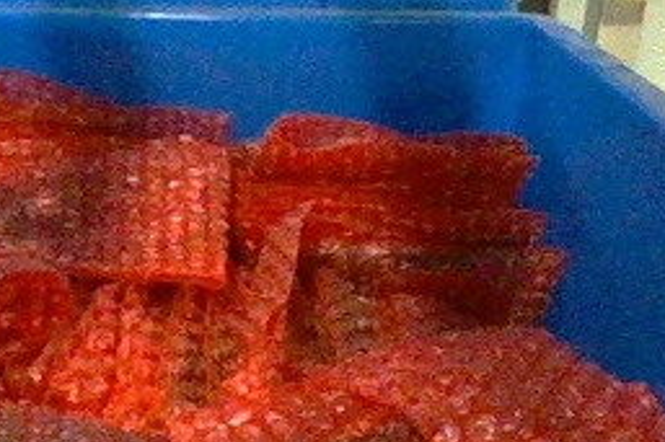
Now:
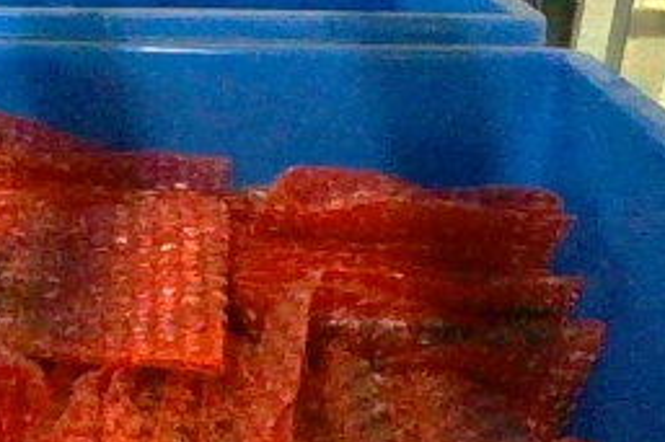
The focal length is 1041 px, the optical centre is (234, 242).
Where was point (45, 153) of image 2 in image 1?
[62, 109]
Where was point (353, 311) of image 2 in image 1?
[340, 241]
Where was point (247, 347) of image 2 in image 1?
[245, 273]
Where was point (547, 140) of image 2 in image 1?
[517, 96]
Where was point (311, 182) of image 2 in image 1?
[303, 127]
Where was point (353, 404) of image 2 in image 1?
[339, 316]
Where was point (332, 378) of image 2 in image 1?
[321, 297]
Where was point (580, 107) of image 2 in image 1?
[550, 65]
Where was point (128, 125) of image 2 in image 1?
[136, 85]
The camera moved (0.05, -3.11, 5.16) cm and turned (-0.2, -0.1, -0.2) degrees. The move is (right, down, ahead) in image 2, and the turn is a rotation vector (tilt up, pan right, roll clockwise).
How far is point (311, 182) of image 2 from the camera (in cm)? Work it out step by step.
In image 1: (303, 127)
Lens distortion: small
With the camera's turn undone = (303, 127) rotated by (0.2, 0.1, 0.2) degrees = (305, 124)
Shift in y = 124 − 182 = -58 px
Pixels from centre = 124 − 242 = -118 px
Depth = (focal length × move down − pixels from centre × move ahead) ÷ shift = (1041 × (-3.11) − (-118) × 5.16) ÷ (-58) = (-3237.51 − (-608.88)) ÷ (-58) = -2628.63 ÷ (-58) = 45.3 cm
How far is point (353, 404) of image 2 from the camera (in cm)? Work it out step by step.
In image 1: (339, 316)
Lens distortion: small
With the camera's turn undone = (339, 316) rotated by (0.2, 0.1, 0.2) degrees = (341, 313)
Shift in y = 313 − 404 = -91 px
Pixels from centre = 313 − 242 = 71 px
Depth = (focal length × move down − pixels from centre × move ahead) ÷ shift = (1041 × (-3.11) − 71 × 5.16) ÷ (-91) = (-3237.51 − 366.36) ÷ (-91) = -3603.87 ÷ (-91) = 39.6 cm
